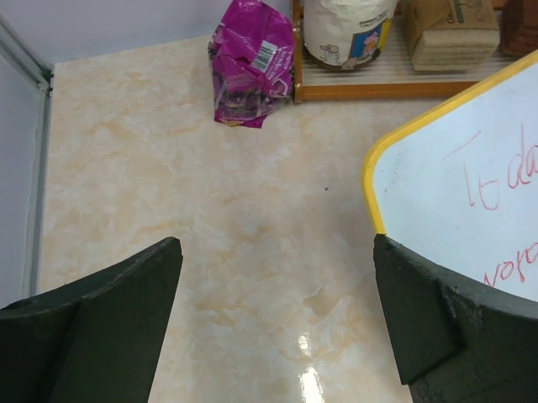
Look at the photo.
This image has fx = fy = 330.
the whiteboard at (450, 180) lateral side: Right.
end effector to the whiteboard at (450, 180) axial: 7.2 cm.
